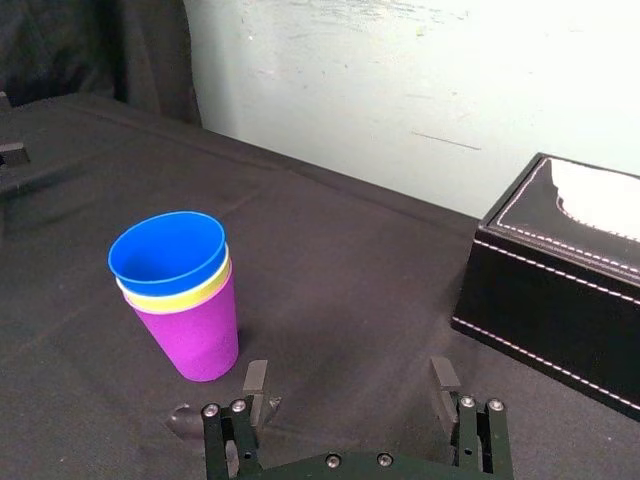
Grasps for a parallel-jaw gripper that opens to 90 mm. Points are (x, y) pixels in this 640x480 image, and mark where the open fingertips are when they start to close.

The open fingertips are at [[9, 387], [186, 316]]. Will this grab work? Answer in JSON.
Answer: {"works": false, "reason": "finger_hits_object"}

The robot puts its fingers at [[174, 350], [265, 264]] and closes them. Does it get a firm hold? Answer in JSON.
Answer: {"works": false, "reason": "slips"}

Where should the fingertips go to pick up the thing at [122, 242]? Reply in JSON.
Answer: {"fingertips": [[107, 308], [248, 258]]}

